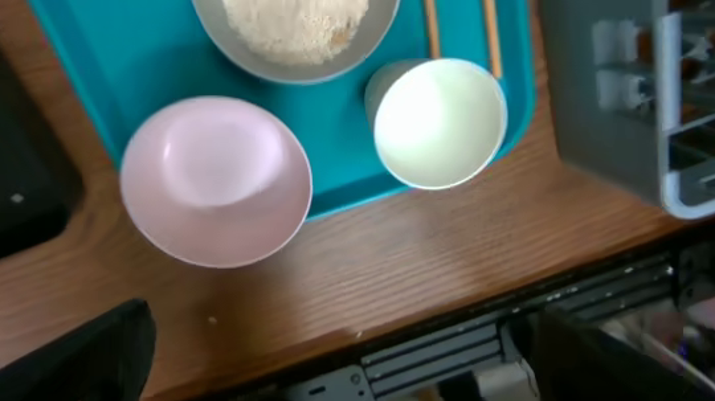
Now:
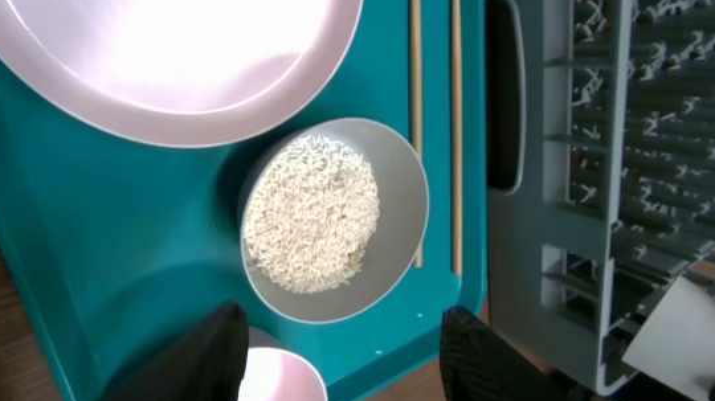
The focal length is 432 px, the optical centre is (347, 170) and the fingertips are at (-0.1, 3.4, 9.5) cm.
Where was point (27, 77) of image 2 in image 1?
out of view
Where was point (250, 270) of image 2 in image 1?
[227, 41]
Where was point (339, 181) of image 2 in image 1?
out of view
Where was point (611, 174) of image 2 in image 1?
out of view
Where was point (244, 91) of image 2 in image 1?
out of view
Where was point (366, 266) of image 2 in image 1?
[352, 43]
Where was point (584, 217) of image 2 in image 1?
out of view
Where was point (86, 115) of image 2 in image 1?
out of view
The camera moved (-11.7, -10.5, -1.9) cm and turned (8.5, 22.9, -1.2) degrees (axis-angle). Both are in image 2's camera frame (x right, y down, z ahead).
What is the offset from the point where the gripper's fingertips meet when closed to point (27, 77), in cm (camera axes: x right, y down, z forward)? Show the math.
Same point in image 1: out of view, so can't triangulate
Estimated depth ≈ 17.9 cm
Right of the camera ≈ -13.5 cm
Down from the camera ≈ -3.9 cm
From the fingertips = (right, down, depth) - fingertips = (-13.5, -3.9, 17.9) - (-0.1, 3.4, 9.5) = (-13.4, -7.3, 8.4) cm
If I closed now, would that point be between the fingertips? no
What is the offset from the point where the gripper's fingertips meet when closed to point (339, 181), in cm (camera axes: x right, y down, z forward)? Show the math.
Same point in image 1: out of view, so can't triangulate
Estimated depth ≈ 27.3 cm
Right of the camera = (x - centre x) × depth / focal length = (339 - 347) × 27.3 / 432 = -0.5 cm
Down from the camera = (y - centre y) × depth / focal length = (181 - 170) × 27.3 / 432 = 0.7 cm
From the fingertips = (right, down, depth) - fingertips = (-0.5, 0.7, 27.3) - (-0.1, 3.4, 9.5) = (-0.4, -2.7, 17.8) cm
If I closed now, would that point be between the fingertips? no
